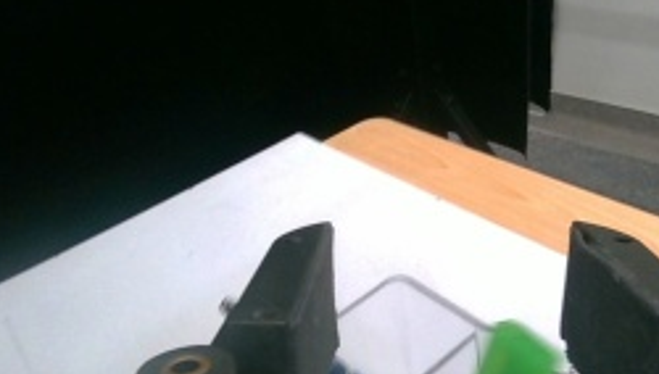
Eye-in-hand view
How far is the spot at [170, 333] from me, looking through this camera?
Approx. 38.5 cm
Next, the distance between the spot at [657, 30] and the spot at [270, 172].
Approx. 137.6 cm
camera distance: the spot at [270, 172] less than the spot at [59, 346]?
No
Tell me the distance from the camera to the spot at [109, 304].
Approx. 42.5 cm
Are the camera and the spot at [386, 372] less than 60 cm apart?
Yes
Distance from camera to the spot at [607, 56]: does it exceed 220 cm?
No
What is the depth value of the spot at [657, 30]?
Approx. 147.1 cm
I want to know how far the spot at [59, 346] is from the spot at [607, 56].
Approx. 165.7 cm
